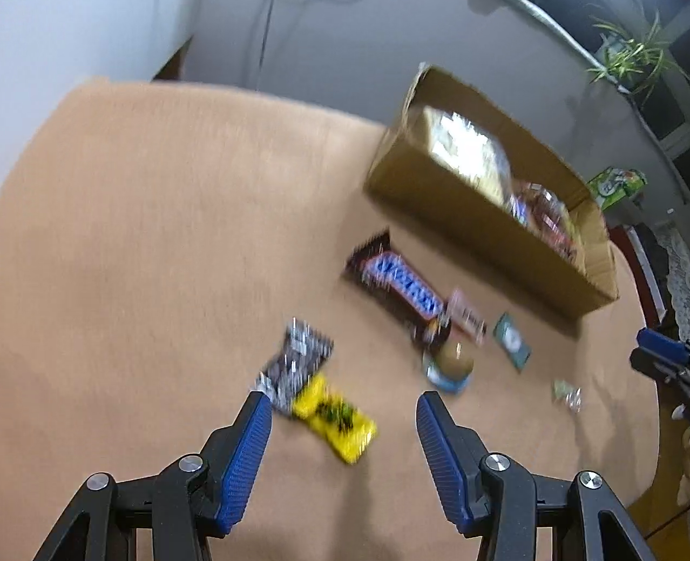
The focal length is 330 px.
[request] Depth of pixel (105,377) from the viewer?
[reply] 0.132 m
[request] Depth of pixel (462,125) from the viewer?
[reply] 0.276 m
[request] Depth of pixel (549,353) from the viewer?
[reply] 0.258 m
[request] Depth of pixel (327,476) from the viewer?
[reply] 0.153 m
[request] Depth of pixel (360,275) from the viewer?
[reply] 0.202 m
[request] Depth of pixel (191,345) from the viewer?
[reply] 0.158 m
